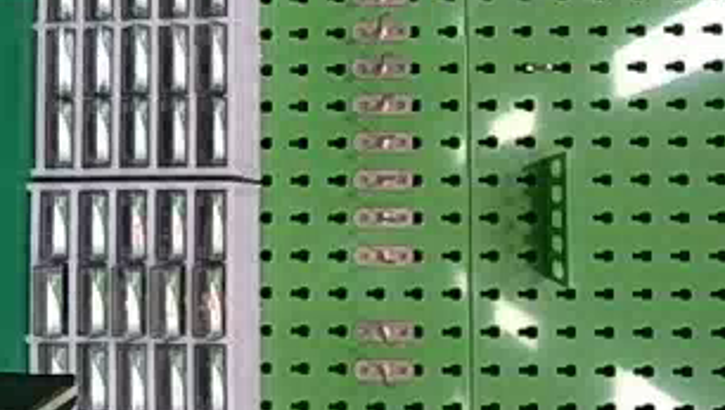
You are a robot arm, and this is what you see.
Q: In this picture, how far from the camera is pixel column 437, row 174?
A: Pixel column 437, row 174 sits about 682 mm away.
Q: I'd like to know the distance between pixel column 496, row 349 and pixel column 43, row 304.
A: About 537 mm apart.
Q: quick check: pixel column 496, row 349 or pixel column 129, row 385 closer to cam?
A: Should be pixel column 129, row 385.
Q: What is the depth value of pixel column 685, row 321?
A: The depth is 689 mm.
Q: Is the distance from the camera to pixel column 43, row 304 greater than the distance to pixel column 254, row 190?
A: Nope
